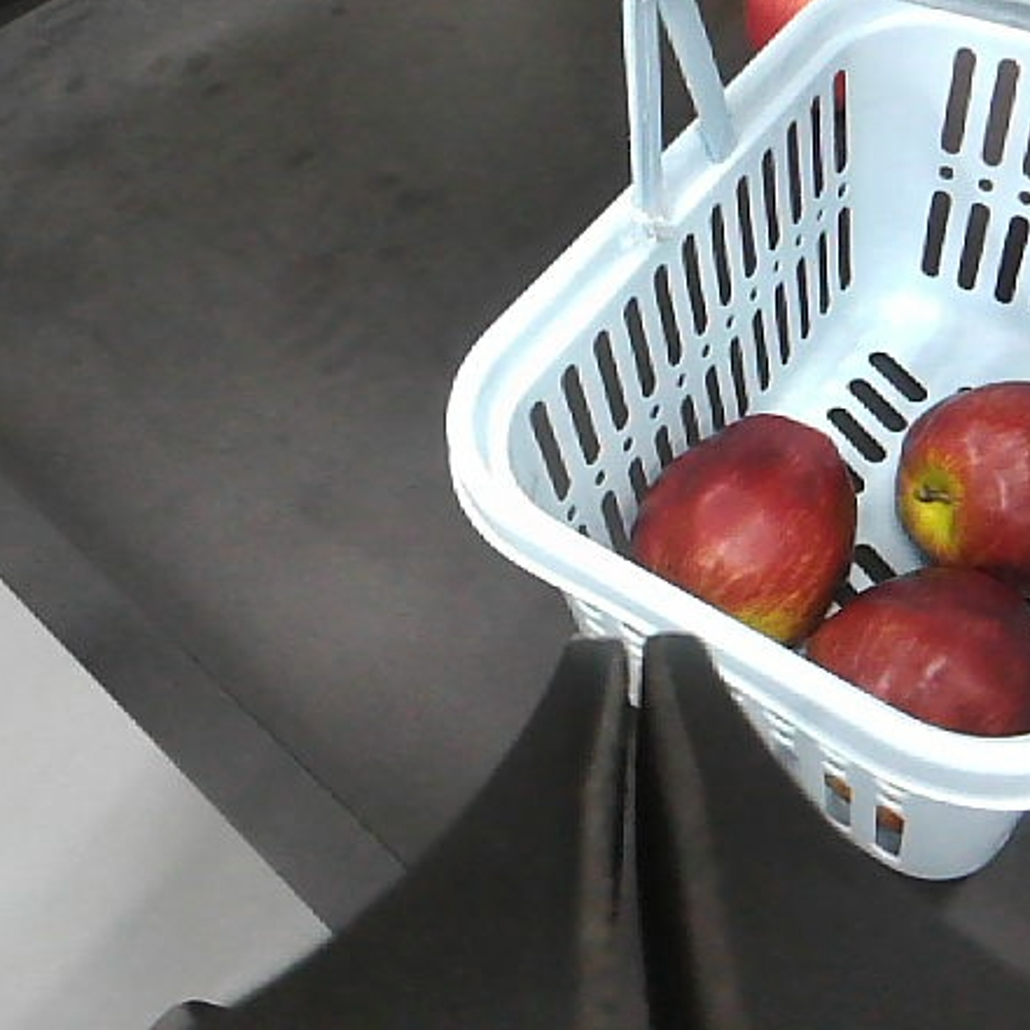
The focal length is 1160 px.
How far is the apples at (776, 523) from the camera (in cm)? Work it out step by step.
Actual size ≈ 6.7 cm
Edge pixels: (671, 465), (848, 564)
Size in pixels = sqrt((848 - 671)^2 + (564 - 465)^2) = 203 px
Depth = focal length * actual size / size in pixels = 1160 * 6.7 / 203 = 38.3 cm
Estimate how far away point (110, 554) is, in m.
0.472
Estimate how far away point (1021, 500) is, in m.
0.376
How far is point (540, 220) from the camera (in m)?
0.589
